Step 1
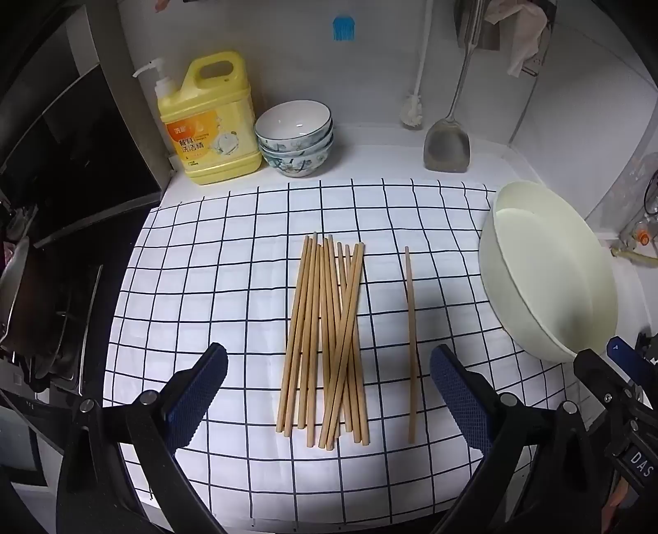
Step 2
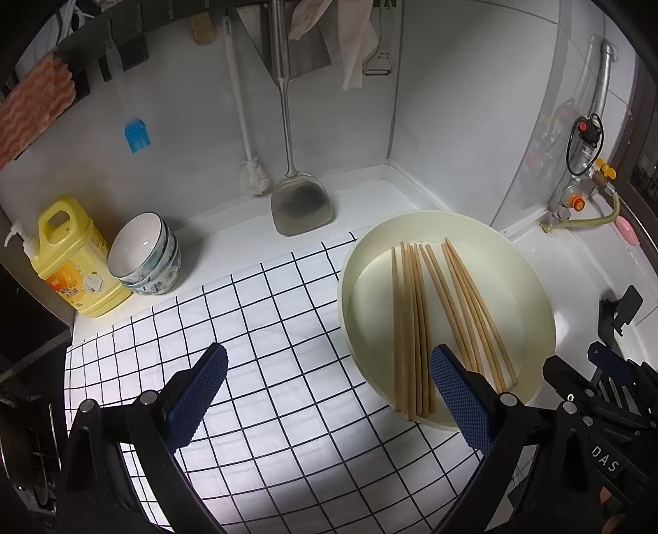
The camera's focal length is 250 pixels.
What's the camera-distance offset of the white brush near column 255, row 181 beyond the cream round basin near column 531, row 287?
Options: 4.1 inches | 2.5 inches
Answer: 4.1 inches
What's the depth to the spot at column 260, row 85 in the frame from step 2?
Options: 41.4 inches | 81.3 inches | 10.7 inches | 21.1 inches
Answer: 10.7 inches
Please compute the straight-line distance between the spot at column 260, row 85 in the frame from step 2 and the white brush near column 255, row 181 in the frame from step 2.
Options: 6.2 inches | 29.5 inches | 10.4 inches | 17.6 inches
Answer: 6.2 inches
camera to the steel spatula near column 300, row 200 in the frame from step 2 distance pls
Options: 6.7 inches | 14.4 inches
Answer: 14.4 inches
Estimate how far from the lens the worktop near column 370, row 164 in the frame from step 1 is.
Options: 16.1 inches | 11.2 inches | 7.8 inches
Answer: 16.1 inches
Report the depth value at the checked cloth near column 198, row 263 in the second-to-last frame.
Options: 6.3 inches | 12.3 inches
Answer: 12.3 inches
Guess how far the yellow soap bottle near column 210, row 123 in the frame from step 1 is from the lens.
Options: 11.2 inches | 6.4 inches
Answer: 11.2 inches
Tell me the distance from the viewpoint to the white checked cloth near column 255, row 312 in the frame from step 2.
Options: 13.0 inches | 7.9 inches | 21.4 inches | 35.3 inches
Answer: 13.0 inches
